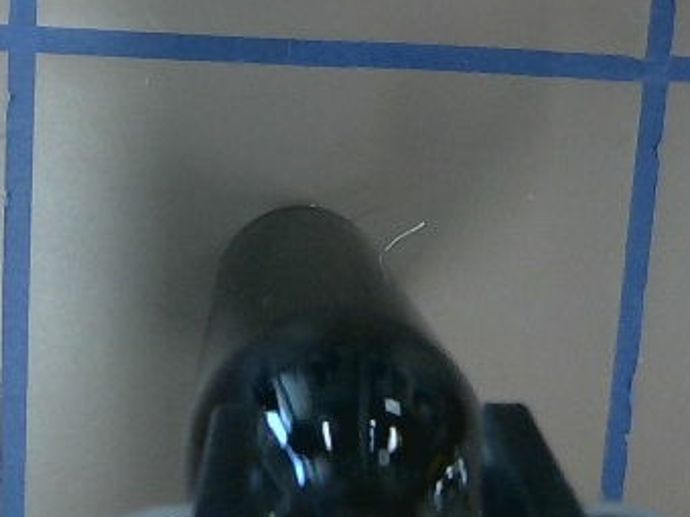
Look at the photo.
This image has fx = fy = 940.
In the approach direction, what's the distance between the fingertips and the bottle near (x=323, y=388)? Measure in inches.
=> Looking down the gripper's axis, the fingertips are behind the bottle near (x=323, y=388) by 1.3 inches.
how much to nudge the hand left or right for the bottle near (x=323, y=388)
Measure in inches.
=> Taken left-right from the claw, the bottle near (x=323, y=388) is located 0.3 inches to the left.
